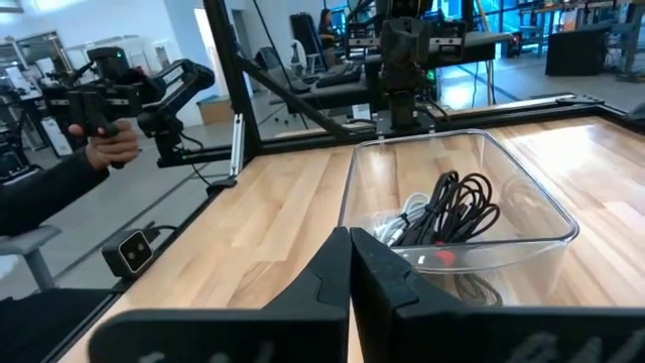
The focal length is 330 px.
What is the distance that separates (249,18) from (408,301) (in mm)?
5442

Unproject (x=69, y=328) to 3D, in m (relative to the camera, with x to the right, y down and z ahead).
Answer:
(-0.279, 0.160, 0.359)

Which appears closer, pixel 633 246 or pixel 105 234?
pixel 633 246

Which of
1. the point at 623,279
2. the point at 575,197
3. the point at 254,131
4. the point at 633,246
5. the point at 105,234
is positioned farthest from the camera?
the point at 105,234

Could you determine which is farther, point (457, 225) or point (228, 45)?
point (228, 45)

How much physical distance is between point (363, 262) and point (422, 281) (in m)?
0.017

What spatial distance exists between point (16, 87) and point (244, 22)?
2982mm

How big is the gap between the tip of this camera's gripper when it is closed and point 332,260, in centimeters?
3.1

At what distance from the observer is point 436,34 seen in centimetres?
50.4

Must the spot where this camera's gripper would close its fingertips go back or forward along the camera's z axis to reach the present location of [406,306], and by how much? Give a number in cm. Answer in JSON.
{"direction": "back", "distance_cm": 5.0}

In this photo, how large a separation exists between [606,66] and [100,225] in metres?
5.658

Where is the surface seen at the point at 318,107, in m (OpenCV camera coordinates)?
(-0.004, -0.257, 1.091)

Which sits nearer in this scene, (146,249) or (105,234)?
(146,249)

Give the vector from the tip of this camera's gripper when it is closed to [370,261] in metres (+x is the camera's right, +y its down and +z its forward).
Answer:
(0.002, 0.000, -0.030)

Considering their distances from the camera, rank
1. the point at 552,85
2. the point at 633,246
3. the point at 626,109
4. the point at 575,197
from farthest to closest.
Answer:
the point at 552,85 → the point at 626,109 → the point at 575,197 → the point at 633,246

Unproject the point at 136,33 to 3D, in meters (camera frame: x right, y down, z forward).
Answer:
(-2.590, -2.124, 4.557)

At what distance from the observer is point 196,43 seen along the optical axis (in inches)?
194.73

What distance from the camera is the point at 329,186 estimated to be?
1.863ft

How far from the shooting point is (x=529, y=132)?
615mm

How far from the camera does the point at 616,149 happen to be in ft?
1.617

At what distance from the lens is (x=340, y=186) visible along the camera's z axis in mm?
560

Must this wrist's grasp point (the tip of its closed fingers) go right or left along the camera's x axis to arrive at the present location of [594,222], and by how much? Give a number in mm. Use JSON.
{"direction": "right", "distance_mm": 290}

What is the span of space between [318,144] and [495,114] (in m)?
0.397

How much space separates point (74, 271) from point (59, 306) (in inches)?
68.72

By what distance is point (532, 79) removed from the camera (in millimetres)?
4169

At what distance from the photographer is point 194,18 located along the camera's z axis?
490.8 centimetres

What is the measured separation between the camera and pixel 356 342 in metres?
0.274
